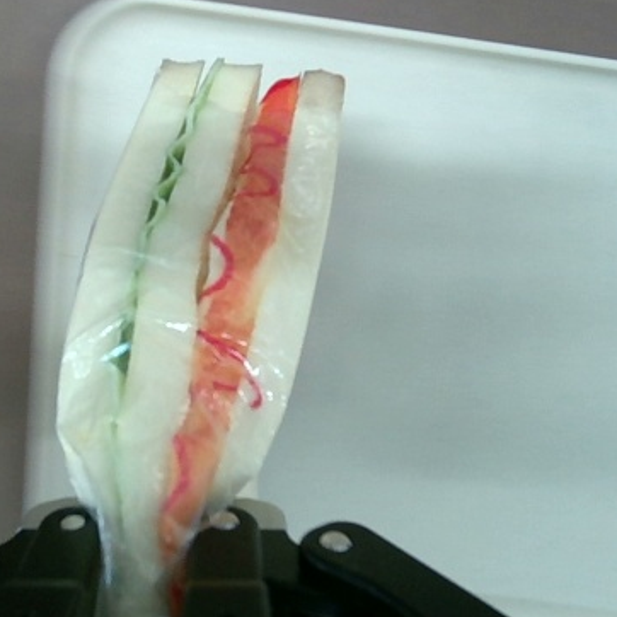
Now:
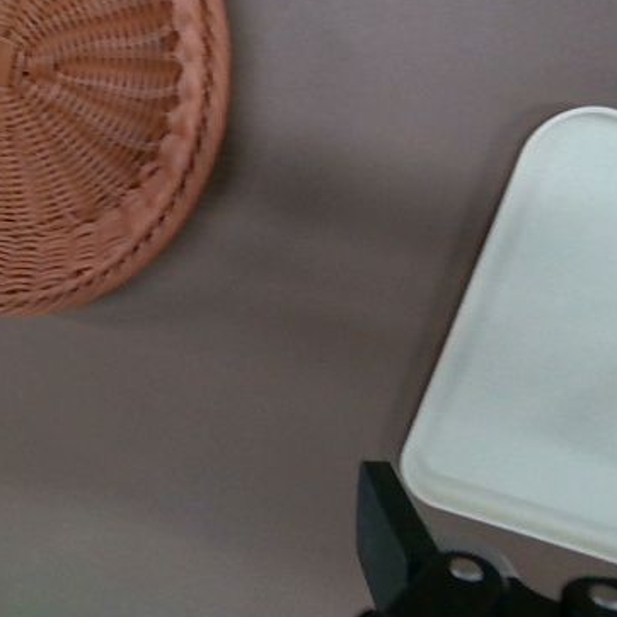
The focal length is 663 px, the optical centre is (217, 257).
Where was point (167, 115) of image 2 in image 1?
out of view
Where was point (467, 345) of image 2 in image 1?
hidden
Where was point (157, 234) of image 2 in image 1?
out of view
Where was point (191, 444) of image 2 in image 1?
out of view
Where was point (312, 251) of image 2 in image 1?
out of view
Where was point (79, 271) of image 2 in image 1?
out of view
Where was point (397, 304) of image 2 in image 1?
out of view
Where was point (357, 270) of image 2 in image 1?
out of view
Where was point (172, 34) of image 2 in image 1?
out of view
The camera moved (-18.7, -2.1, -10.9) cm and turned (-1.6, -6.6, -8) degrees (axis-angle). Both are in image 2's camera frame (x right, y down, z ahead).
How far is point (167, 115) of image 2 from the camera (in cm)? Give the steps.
Same point in image 1: out of view, so can't triangulate
Depth by eye ≈ 38.2 cm
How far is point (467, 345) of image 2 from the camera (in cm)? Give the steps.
Same point in image 1: hidden, so can't triangulate
Depth by eye ≈ 40.4 cm
